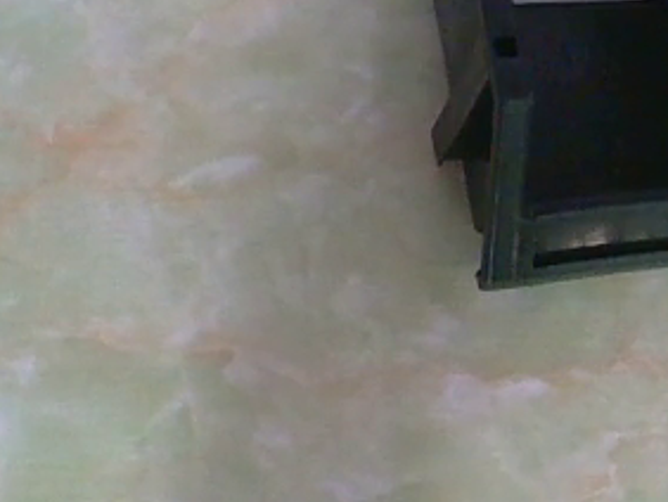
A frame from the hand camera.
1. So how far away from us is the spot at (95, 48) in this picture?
Close to 12.8in.
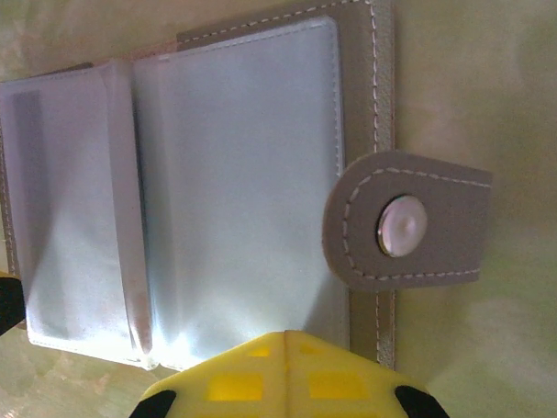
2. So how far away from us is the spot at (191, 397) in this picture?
Close to 2.4in.
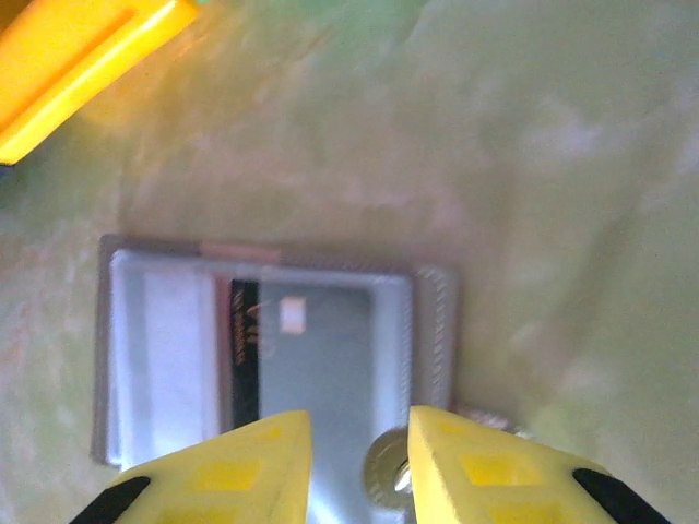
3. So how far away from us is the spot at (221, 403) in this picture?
Close to 6.0in.
